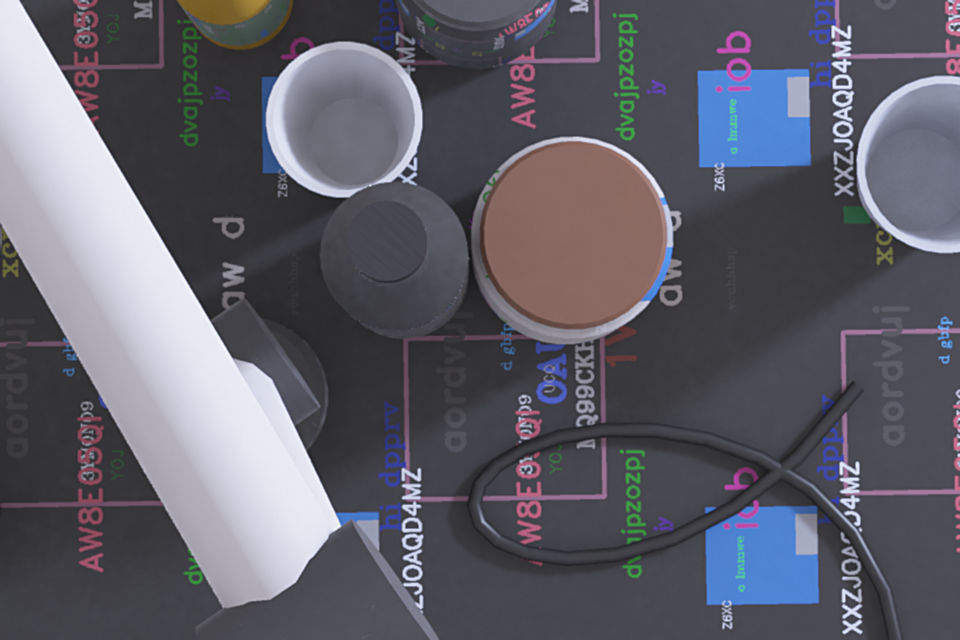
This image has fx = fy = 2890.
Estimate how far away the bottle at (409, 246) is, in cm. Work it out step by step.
Actual span ~ 5.9 cm
Edges: (346, 310), (449, 207)
Span in the image = sqrt((449 - 346)**2 + (310 - 207)**2) = 146 px
Distance from the camera = focal length * actual span / span in the image = 2890 * 5.9 / 146 = 116.8 cm
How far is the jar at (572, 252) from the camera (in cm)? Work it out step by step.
Actual span ~ 8.7 cm
Edges: (572, 137), (572, 343)
Span in the image = 343 - 137 = 206 px
Distance from the camera = focal length * actual span / span in the image = 2890 * 8.7 / 206 = 122.1 cm
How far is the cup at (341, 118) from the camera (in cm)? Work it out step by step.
Actual span ~ 6.5 cm
Edges: (271, 144), (416, 91)
Span in the image = sqrt((416 - 271)**2 + (144 - 91)**2) = 154 px
Distance from the camera = focal length * actual span / span in the image = 2890 * 6.5 / 154 = 122.0 cm
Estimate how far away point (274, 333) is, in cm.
127.3
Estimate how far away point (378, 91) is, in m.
1.28
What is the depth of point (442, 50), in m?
1.27
